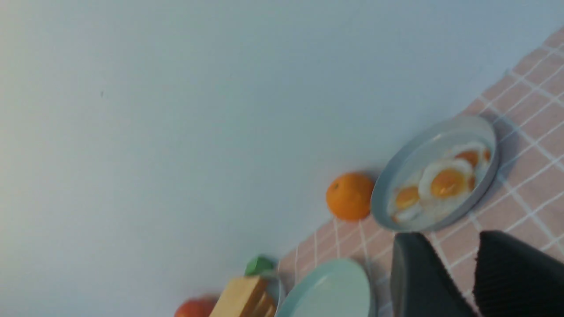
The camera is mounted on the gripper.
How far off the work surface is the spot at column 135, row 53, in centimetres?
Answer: 39.7 cm
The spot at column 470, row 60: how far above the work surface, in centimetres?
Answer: 5.5 cm
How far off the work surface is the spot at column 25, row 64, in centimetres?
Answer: 50.4 cm
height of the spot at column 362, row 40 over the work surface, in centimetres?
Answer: 18.2 cm
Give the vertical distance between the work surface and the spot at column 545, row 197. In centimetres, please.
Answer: 0.0 cm
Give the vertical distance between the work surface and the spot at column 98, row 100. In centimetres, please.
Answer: 40.3 cm
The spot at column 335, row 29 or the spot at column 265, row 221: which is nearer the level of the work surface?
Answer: The spot at column 265, row 221
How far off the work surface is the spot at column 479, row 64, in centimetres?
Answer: 4.1 cm
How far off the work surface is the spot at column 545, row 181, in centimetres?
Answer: 0.0 cm
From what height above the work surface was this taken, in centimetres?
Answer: 30.3 cm
